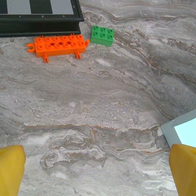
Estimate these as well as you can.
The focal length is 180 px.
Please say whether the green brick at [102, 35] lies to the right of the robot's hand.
yes
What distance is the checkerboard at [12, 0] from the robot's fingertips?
around 13.5 inches
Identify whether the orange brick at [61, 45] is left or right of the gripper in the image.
left
